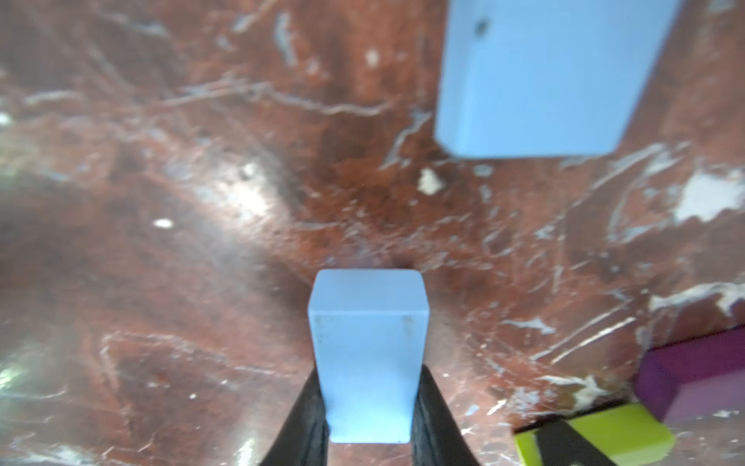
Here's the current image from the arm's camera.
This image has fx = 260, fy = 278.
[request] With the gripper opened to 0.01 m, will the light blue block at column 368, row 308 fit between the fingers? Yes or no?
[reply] no
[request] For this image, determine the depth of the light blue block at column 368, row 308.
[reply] around 0.060 m
